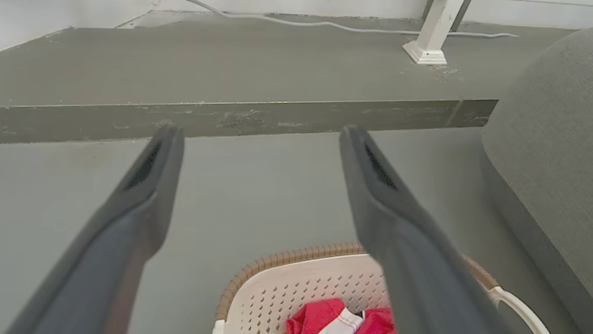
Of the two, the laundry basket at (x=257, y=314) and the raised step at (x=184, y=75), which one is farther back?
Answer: The raised step
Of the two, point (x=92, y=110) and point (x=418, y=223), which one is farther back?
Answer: Point (x=92, y=110)
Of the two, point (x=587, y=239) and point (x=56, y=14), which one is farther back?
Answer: Point (x=56, y=14)
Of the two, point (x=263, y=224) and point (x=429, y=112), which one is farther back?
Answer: Point (x=429, y=112)
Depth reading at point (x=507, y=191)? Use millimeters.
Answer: 604 mm
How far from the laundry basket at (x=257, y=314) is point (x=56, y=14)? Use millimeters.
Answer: 644 mm
